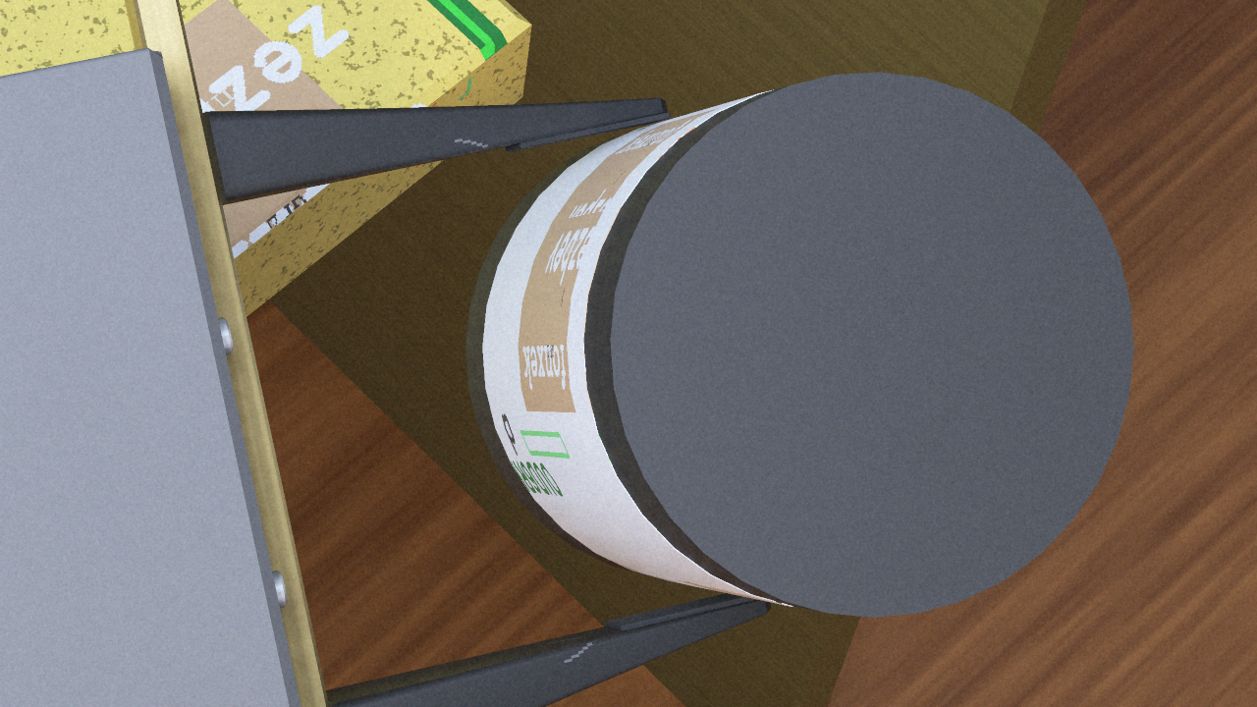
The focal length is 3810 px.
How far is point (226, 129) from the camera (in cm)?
50.8
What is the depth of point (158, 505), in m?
0.491
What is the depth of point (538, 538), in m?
1.404
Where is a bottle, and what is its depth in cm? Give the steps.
Position in the image: (807, 347)
Edges: (735, 101), (871, 617)
Apparent size = sqrt((871 - 735)**2 + (617 - 101)**2) = 534 px
Actual size ~ 6.6 cm
Depth = focal length * actual size / apparent size = 3810 * 6.6 / 534 = 47.1 cm
